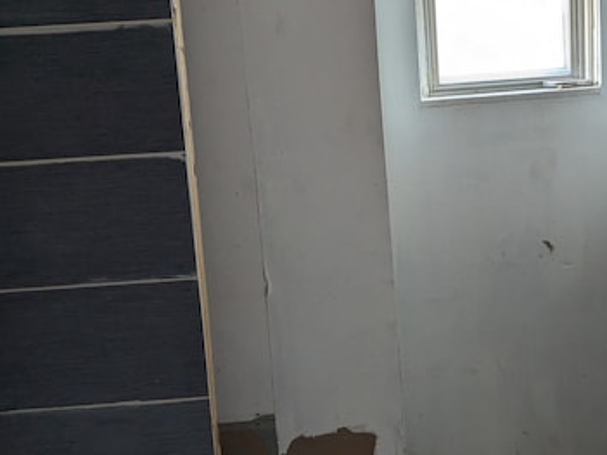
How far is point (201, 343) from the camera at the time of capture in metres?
1.97

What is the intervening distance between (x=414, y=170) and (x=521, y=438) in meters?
0.95

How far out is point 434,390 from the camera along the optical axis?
2534mm

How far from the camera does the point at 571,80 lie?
235cm

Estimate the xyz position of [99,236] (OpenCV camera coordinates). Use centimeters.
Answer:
(-47, 2, 194)

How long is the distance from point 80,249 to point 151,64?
1.52 ft

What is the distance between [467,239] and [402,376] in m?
0.46

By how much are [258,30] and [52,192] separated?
70 cm

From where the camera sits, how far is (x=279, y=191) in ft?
7.49

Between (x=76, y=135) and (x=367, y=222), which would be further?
(x=367, y=222)

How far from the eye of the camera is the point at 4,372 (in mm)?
2022

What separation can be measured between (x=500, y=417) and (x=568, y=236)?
63 cm

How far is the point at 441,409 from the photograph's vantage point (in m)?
2.54

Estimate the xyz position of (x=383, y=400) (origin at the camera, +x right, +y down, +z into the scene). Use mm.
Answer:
(236, 509, 2355)

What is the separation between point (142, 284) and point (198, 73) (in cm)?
63

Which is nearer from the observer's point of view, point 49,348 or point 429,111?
point 49,348

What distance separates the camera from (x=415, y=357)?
2.52 metres

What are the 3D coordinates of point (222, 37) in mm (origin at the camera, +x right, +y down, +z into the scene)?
(-219, -521, 2212)

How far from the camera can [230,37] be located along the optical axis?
2211mm

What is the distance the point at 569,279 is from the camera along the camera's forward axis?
2.44 m

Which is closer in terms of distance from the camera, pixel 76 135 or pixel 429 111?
pixel 76 135
